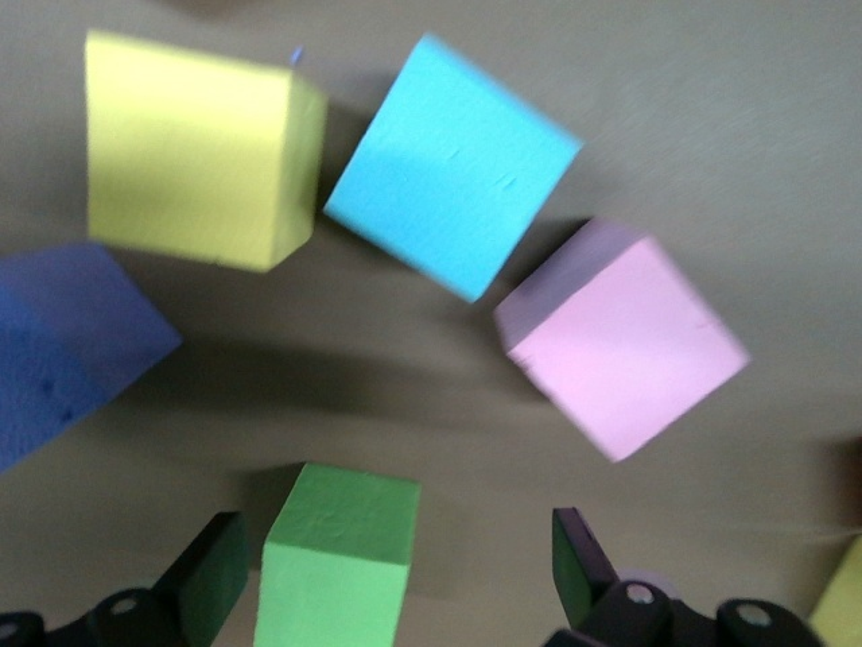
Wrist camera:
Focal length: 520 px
### Moving the center of a region of interest from the green block near [340, 542] over to the mauve-pink cube near [609, 329], is the horizontal move to the left or right?
A: right B: left
A

### To grab the green block near [340, 542] from the side while staying clear of the mauve-pink cube near [609, 329], approach from its right or left side, camera's view?
A: right B: left
B

